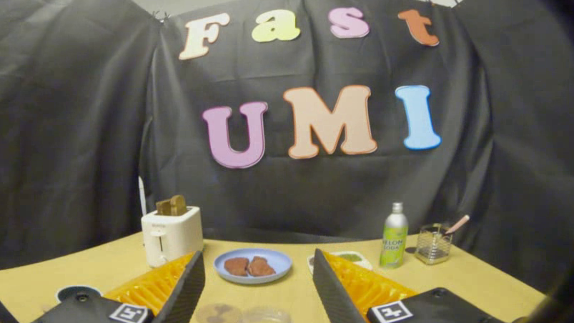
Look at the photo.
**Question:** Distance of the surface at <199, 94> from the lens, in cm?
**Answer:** ~104.8 cm.

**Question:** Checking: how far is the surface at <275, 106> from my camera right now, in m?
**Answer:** ~0.961 m.

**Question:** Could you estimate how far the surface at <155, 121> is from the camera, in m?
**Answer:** ~1.068 m.

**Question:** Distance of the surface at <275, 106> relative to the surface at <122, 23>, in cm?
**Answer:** ~103.5 cm.

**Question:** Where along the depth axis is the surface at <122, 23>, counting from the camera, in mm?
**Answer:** ~811 mm.

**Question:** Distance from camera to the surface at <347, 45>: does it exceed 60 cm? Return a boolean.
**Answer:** True

